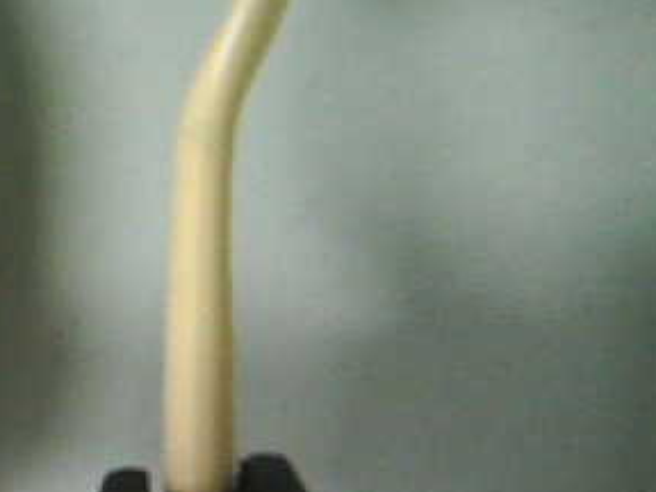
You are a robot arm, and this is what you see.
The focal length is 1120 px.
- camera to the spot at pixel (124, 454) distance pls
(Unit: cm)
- 15.4 cm.
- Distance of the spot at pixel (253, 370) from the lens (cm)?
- 15.0 cm, roughly.
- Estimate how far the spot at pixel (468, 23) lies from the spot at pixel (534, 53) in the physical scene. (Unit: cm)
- They're about 0.9 cm apart.
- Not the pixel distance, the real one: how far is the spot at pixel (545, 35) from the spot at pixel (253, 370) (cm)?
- Close to 5.7 cm.
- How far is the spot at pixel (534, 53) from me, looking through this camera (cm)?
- That's 14.7 cm.
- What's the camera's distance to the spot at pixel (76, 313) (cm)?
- I'd say 15.5 cm.
